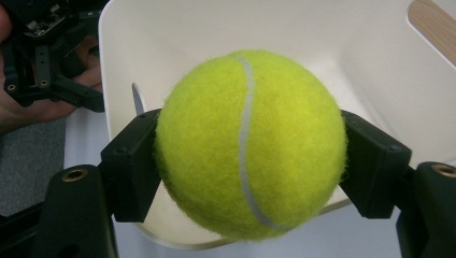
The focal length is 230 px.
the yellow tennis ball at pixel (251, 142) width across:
6cm
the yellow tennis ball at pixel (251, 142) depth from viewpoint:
7cm
